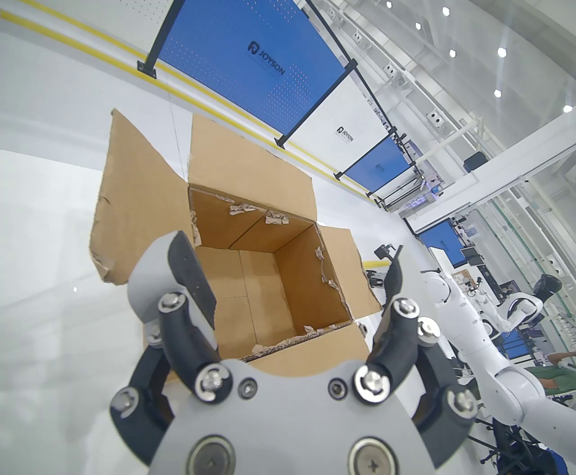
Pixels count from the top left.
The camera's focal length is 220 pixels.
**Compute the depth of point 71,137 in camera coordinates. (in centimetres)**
It's 96.0 cm away.

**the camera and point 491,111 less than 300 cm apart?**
No

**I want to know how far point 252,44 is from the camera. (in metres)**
I'd estimate 1.659 m.

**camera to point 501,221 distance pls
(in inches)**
It's roughly 218.8 in from the lens.

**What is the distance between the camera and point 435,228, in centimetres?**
Approximately 566.0 cm.

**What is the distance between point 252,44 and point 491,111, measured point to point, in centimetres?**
Straight line: 627.0 cm.

